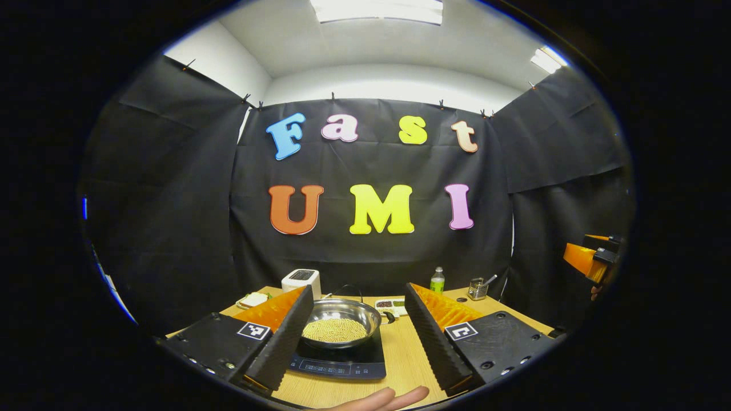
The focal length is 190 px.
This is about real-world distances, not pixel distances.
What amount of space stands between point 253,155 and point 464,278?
150.7 centimetres

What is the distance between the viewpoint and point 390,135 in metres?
1.029

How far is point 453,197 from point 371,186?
1.568 feet

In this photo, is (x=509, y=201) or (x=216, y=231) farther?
(x=509, y=201)

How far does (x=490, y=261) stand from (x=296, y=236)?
1107mm

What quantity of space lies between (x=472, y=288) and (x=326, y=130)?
1.265 m

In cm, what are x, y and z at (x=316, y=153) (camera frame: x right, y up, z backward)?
(-27.6, 36.8, -99.5)

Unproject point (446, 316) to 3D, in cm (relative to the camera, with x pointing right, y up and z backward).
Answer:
(4.9, -7.3, -8.3)

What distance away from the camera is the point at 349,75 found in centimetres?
129.8

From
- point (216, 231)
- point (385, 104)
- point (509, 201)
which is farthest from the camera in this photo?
point (385, 104)

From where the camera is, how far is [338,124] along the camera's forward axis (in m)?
1.024

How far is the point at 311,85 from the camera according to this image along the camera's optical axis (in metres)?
1.299

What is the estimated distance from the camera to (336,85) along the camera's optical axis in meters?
1.273

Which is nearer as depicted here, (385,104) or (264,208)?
(264,208)

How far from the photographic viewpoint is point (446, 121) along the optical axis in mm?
1042

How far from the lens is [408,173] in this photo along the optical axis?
997mm

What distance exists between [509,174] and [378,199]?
89.5 cm

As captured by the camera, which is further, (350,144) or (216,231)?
(350,144)

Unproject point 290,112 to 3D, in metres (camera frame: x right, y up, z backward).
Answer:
(-0.512, 0.765, -1.031)

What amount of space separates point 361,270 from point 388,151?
30.16 inches

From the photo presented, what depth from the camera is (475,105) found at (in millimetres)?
1076

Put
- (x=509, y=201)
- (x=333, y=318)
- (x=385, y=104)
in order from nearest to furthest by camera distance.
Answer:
(x=333, y=318) < (x=509, y=201) < (x=385, y=104)

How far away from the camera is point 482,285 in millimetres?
611
